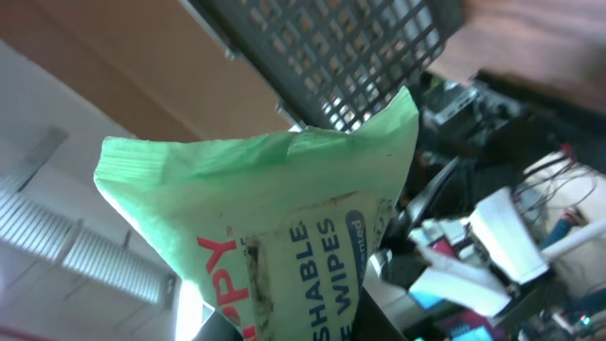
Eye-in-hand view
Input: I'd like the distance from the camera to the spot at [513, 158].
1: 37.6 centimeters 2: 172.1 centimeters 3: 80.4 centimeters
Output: 1
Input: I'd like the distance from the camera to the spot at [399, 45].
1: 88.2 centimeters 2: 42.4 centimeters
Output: 2
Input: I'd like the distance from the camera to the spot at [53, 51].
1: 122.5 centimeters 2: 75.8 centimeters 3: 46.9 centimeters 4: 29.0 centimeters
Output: 2
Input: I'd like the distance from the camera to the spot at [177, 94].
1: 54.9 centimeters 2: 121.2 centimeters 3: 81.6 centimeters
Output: 3
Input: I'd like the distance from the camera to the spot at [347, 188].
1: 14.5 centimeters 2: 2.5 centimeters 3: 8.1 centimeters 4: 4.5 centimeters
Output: 3
